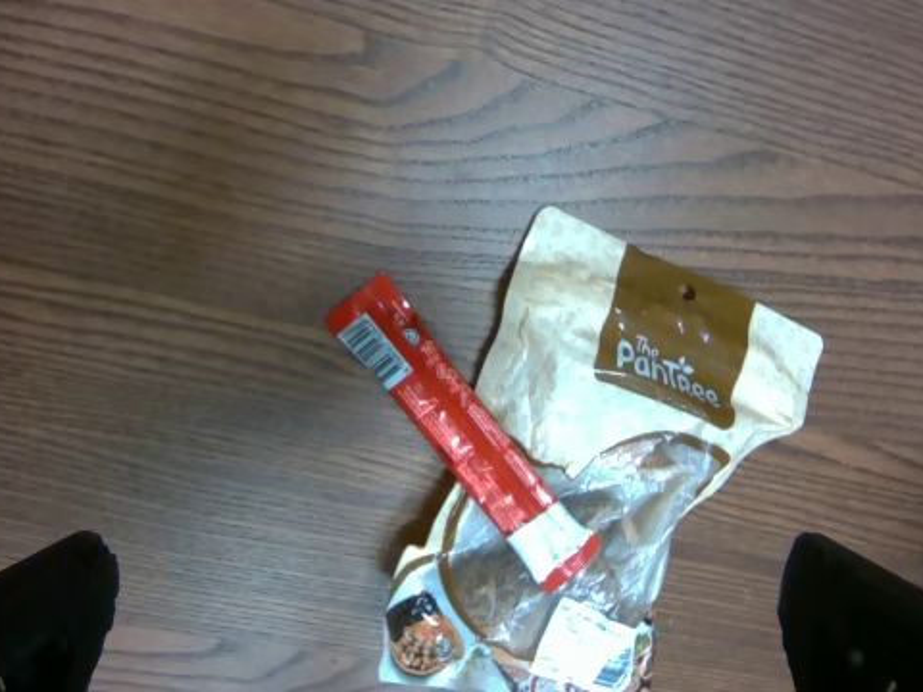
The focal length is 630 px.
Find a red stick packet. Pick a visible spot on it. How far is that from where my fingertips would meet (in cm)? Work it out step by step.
Where the fingertips would meet: at (433, 569), depth ≈ 9.5 cm
Red stick packet: at (374, 323), depth ≈ 27.1 cm
Ahead = object depth − fingertip depth = 27.1 − 9.5 = 17.6 cm
Right of the fingertips ≈ -2.8 cm
Down from the fingertips ≈ -4.4 cm
Total distance = √(ahead² + right² + down²) = √(17.6² + (-2.8)² + (-4.4)²) = 18.4 cm
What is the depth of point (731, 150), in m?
0.276
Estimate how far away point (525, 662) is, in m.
0.287
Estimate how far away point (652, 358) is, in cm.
26.9
